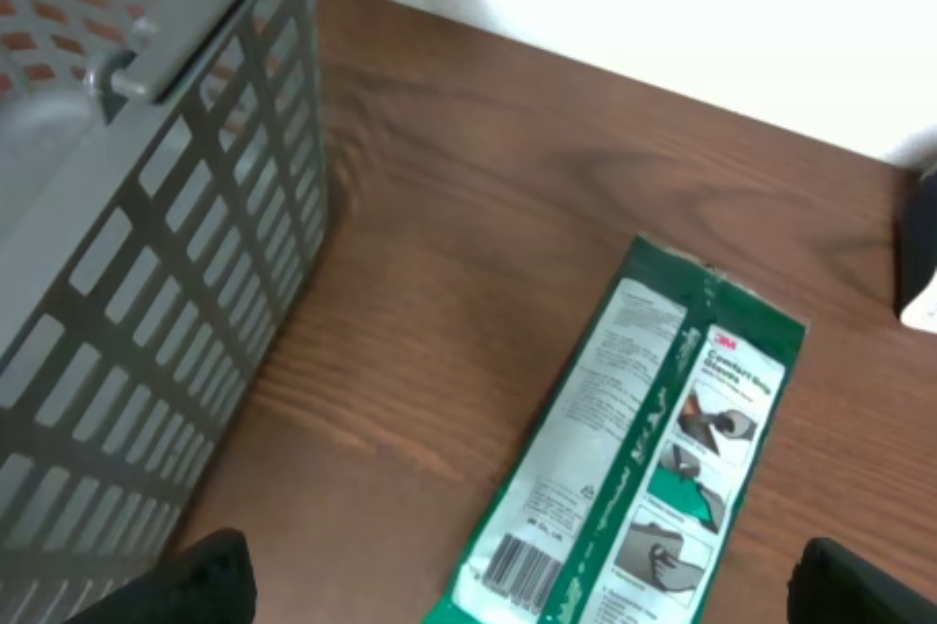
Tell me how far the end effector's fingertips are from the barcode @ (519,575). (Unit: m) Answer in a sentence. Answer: Distance from the claw tips to the barcode @ (519,575) is estimated at 0.284 m.
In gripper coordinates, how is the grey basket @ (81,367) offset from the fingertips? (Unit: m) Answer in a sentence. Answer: Using the gripper's own axes, the move from the fingertips to the grey basket @ (81,367) is 0.135 m left, 0.024 m down and 0.106 m forward.
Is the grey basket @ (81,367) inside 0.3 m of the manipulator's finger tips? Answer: Yes.
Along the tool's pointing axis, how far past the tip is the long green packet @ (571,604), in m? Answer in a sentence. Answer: Moving straight along its axis, the tool tip reaches the level of the long green packet @ (571,604) after 0.190 m.
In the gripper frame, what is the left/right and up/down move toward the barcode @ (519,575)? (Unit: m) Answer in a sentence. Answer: The sideways and vertical offset from the gripper's axis to the barcode @ (519,575) is 0.004 m left and 0.203 m down.
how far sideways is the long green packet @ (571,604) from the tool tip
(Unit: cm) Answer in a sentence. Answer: The lateral move that lines the hand up with the long green packet @ (571,604) is 2.4 cm right.
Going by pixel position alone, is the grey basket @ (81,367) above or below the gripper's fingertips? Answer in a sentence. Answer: The grey basket @ (81,367) appears above the gripper's fingertips in the frame.
